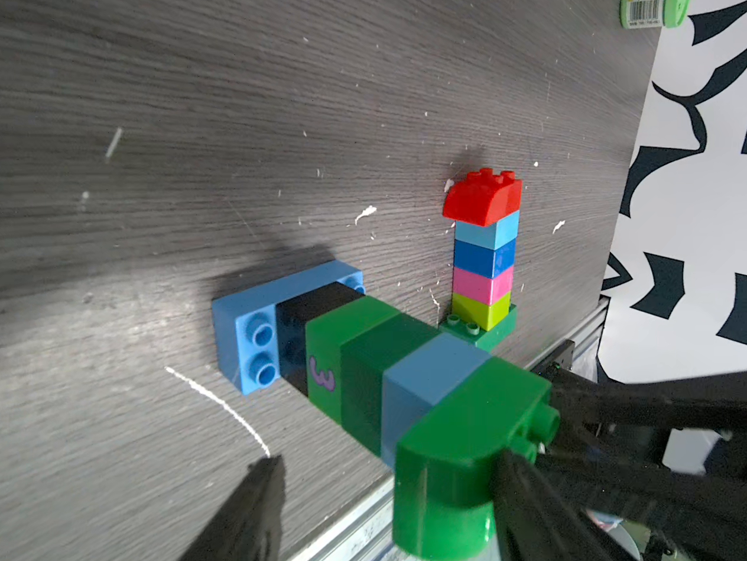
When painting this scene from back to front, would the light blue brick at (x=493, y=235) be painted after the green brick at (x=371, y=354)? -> no
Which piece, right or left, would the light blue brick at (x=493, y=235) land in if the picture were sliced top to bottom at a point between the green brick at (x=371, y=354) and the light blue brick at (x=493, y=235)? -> right
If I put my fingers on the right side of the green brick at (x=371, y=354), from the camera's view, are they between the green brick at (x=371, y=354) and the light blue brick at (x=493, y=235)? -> yes
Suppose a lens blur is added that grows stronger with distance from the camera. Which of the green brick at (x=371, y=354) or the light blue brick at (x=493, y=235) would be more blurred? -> the light blue brick
